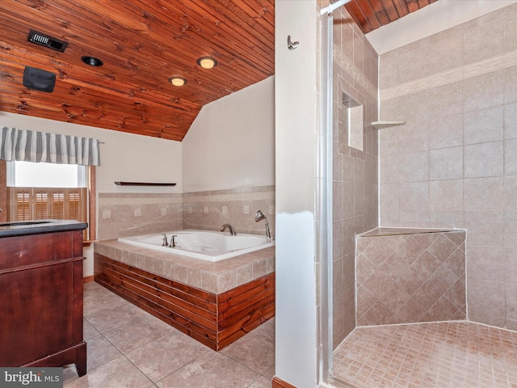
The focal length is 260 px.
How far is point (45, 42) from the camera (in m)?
2.254
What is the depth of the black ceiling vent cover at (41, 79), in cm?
261.1
